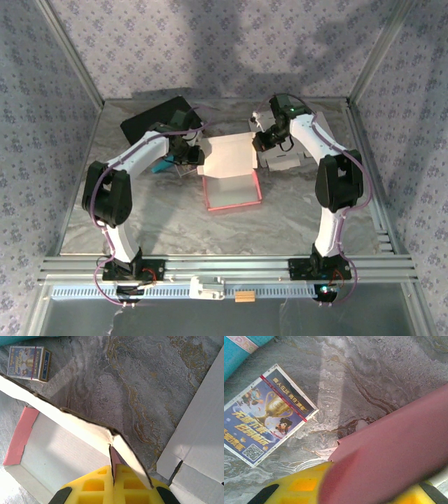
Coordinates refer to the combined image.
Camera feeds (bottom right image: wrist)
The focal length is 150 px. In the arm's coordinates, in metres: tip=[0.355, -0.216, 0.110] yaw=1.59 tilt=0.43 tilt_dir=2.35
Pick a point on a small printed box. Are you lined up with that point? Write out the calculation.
Small printed box: at (265, 414)
Where the gripper would land: (324, 431)
Offset right in the image: about -0.058 m
Offset up in the image: about 0.028 m
Image right, in the arm's axes = (cos(yaw), sin(yaw)) = (cos(1.59), sin(1.59)) = (-0.019, 1.000)
Image up, in the arm's axes = (-sin(yaw), cos(yaw)) = (-1.000, -0.019)
Move = offset right * image right + offset up * image up = -0.058 * (-0.019, 1.000) + 0.028 * (-1.000, -0.019) = (-0.027, -0.059) m
Goal = tip + move = (0.355, -0.216) + (-0.027, -0.059) = (0.328, -0.275) m
Distance to move = sqrt((-0.027)^2 + (-0.059)^2) = 0.065 m
Lined up (within 0.02 m)? 0.065 >= 0.02, so no
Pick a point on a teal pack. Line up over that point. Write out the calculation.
Teal pack: at (246, 336)
Where the gripper would land: (324, 431)
Offset right in the image: about -0.063 m
Offset up in the image: about 0.090 m
Image right, in the arm's axes = (cos(yaw), sin(yaw)) = (cos(1.59), sin(1.59)) = (-0.019, 1.000)
Image up, in the arm's axes = (-sin(yaw), cos(yaw)) = (-1.000, -0.019)
Move = offset right * image right + offset up * image up = -0.063 * (-0.019, 1.000) + 0.090 * (-1.000, -0.019) = (-0.089, -0.065) m
Goal = tip + move = (0.355, -0.216) + (-0.089, -0.065) = (0.266, -0.281) m
Distance to move = sqrt((-0.089)^2 + (-0.065)^2) = 0.110 m
Lined up already (within 0.02 m)? 0.110 >= 0.02, so no
